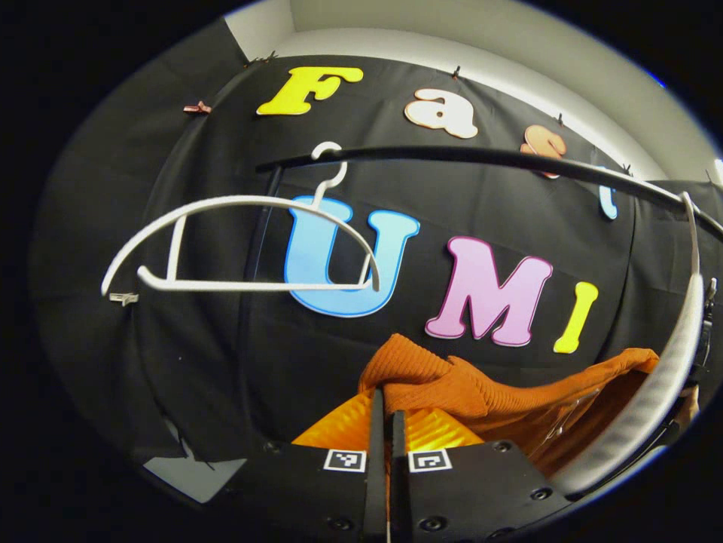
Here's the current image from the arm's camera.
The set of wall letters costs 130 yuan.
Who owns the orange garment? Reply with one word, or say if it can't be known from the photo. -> Unknown
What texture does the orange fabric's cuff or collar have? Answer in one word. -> Ribbed
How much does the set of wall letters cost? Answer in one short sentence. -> The set of wall letters costs 130 yuan.
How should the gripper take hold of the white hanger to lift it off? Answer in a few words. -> Grip it near the hook
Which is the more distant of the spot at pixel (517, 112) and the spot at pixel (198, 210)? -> The spot at pixel (517, 112)
